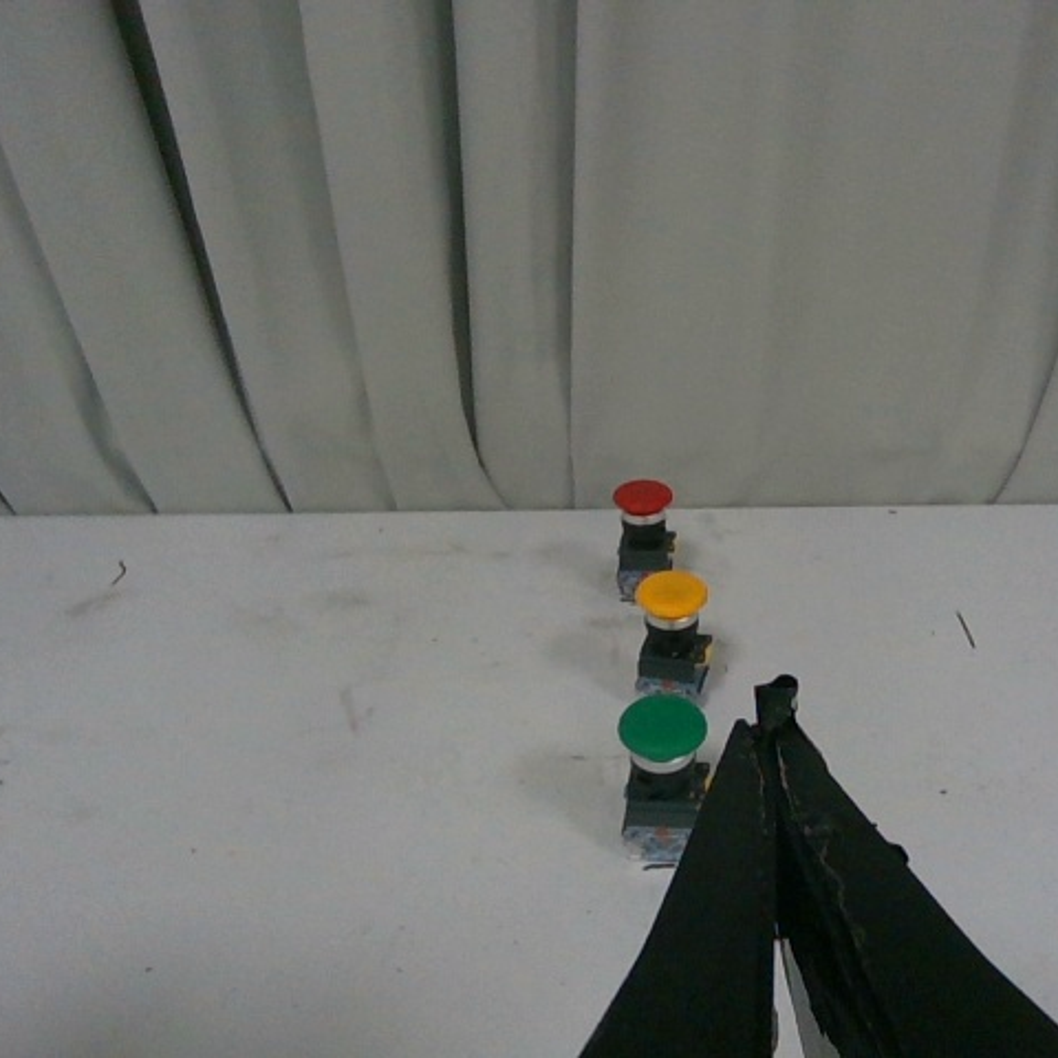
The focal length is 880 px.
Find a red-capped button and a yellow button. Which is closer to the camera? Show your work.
Red-capped button: at (642, 497), depth ≈ 56.0 cm
Yellow button: at (671, 596), depth ≈ 45.8 cm
Comparison: 45.8 < 56.0
Answer: yellow button
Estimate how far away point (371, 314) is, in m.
0.58
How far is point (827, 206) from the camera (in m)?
0.54
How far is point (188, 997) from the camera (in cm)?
35.4
